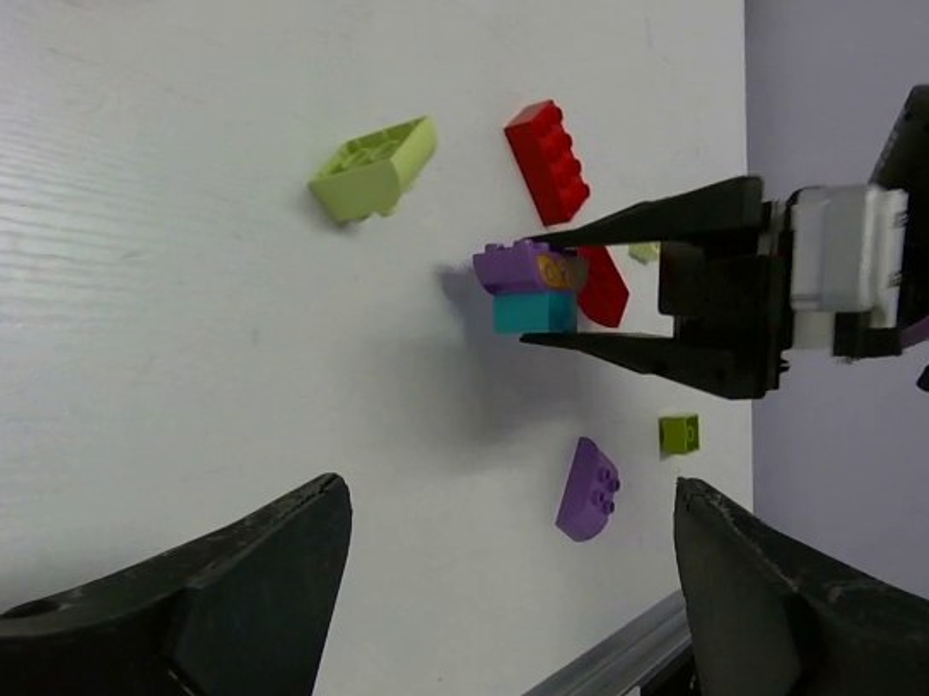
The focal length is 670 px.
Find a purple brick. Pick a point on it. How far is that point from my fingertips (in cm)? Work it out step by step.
Where the fingertips would meet: at (509, 491), depth ≈ 14.9 cm
Purple brick: at (586, 510), depth ≈ 42.7 cm
Forward = object depth − fingertip depth = 42.7 − 14.9 = 27.8 cm
Right of the fingertips ≈ 3.9 cm
Down from the fingertips ≈ 4.4 cm
Distance = √(forward² + right² + down²) = √(27.8² + 3.9² + 4.4²) = 28.4 cm
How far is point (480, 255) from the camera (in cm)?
32.5
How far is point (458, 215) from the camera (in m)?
0.35
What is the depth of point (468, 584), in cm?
35.5
